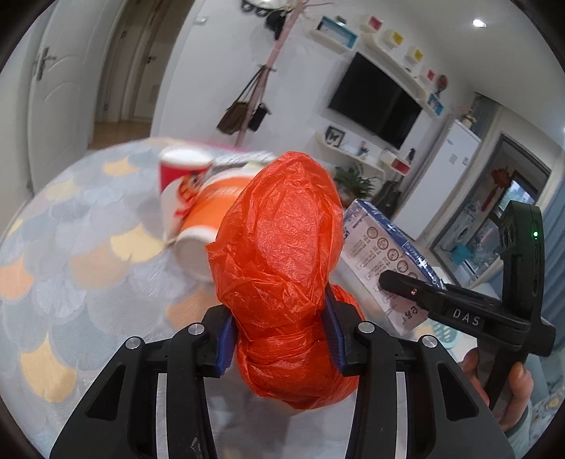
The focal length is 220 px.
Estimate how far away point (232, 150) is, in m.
0.41
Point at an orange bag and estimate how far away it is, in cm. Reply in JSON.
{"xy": [279, 254], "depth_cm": 9.4}
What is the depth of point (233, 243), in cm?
9.6
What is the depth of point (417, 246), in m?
2.56
